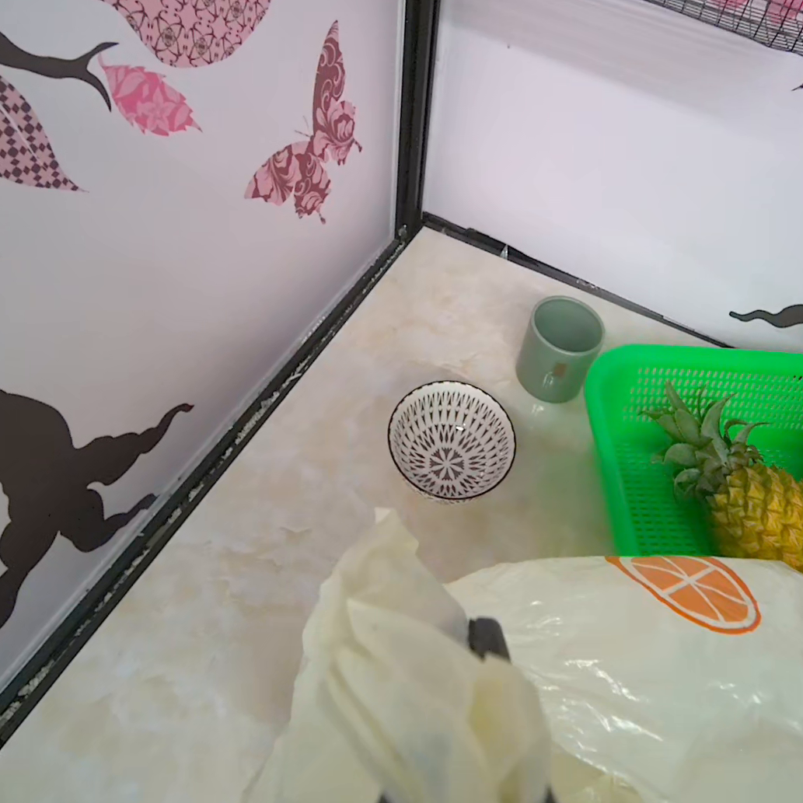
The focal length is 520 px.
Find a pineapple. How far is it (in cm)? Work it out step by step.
Position in the image: (771, 519)
Edge pixels: (718, 546), (793, 478)
Apparent size = √((793 - 718)² + (546 - 478)²) = 101 px
Physical size ≈ 7.6 cm
Distance = focal length · physical size / apparent size = 520 · 7.6 / 101 = 39.1 cm
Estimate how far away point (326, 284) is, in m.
0.643
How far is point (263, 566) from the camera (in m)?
0.425
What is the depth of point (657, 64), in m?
0.540
